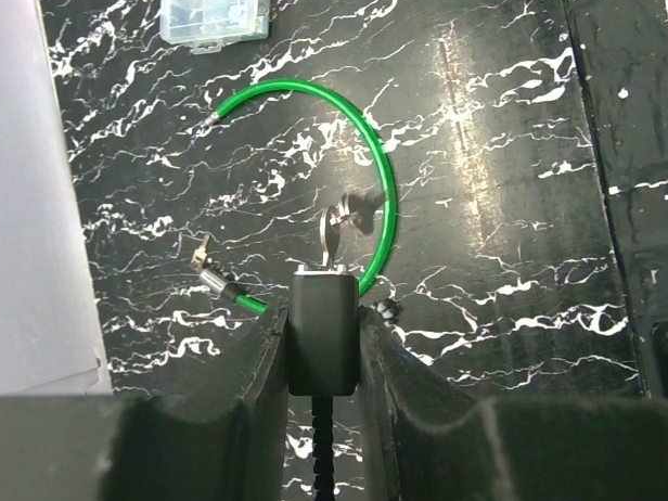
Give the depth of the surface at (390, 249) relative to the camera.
The distance between the lens and the surface at (390, 249) is 0.486 m.
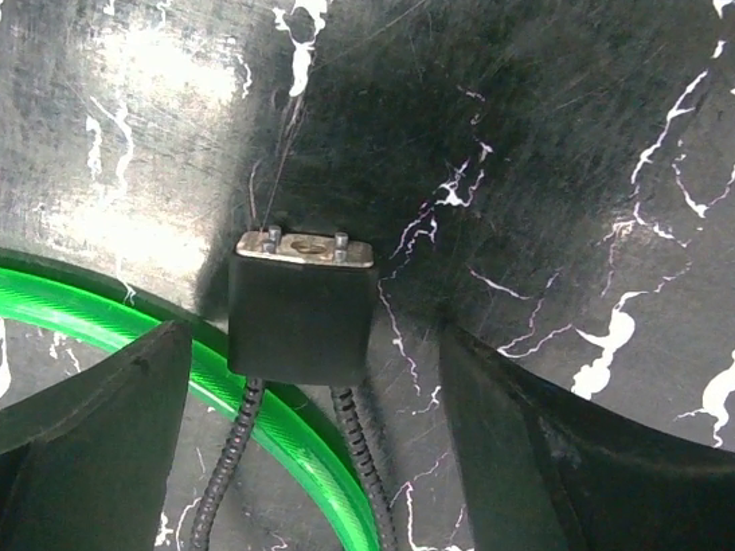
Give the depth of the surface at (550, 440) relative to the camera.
The distance between the lens and the surface at (550, 440) is 0.080 m.
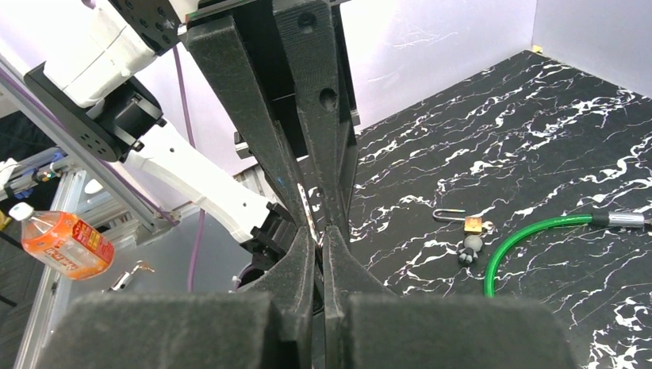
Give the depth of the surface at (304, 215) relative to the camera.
The distance between the lens and the surface at (304, 215) is 0.164 m.
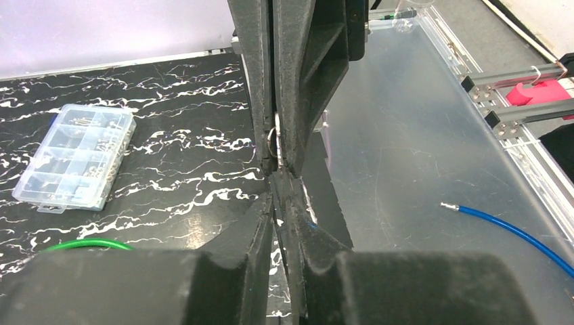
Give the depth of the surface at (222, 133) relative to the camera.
The distance between the lens and the surface at (222, 133) is 0.603 m.
